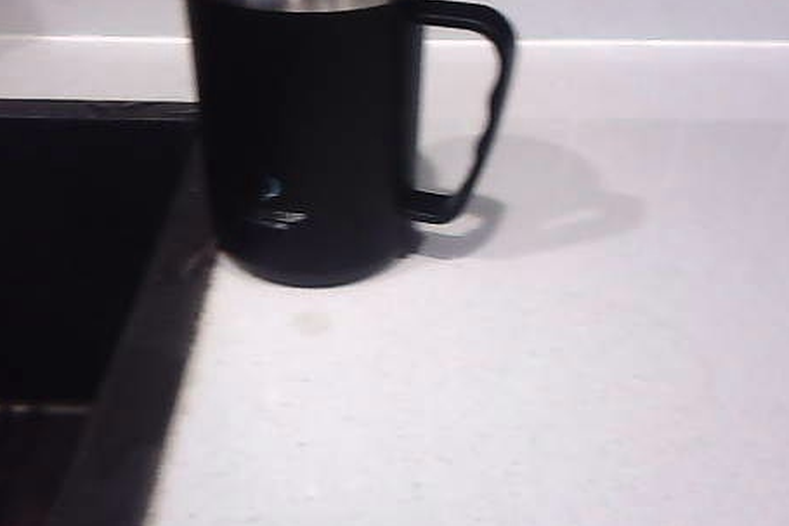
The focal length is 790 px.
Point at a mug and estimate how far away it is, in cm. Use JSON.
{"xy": [311, 19], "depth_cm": 24.0}
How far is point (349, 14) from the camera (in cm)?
24.1
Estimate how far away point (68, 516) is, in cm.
20.9
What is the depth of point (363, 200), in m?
0.28
